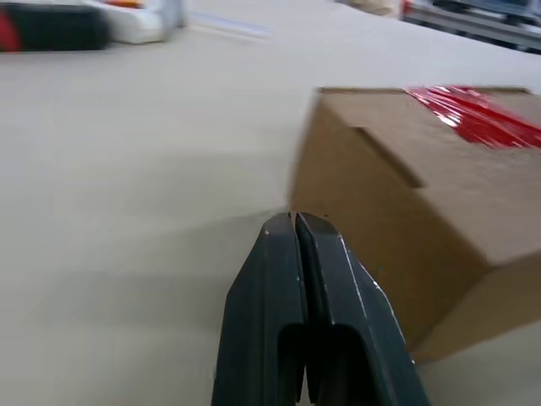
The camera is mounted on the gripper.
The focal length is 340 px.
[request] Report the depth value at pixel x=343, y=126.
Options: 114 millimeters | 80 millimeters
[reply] 114 millimeters
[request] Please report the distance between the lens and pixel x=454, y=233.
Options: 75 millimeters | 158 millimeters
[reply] 75 millimeters
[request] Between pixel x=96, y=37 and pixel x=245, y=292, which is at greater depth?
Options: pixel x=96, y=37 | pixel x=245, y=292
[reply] pixel x=96, y=37
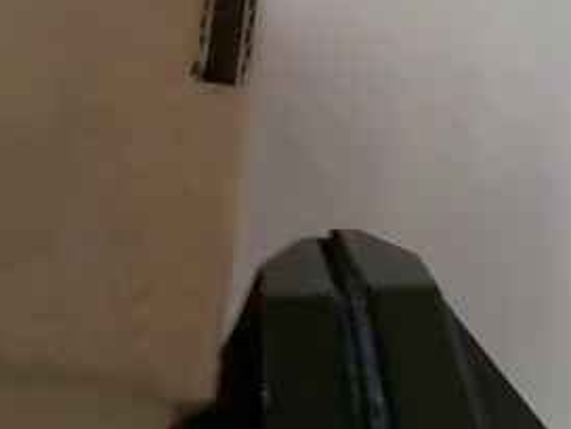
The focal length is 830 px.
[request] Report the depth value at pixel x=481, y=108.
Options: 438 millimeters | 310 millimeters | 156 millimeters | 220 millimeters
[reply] 156 millimeters
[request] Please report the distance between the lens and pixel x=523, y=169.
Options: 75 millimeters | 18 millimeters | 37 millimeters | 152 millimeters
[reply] 152 millimeters
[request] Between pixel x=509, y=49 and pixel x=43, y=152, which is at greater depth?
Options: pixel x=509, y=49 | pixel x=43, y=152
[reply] pixel x=509, y=49
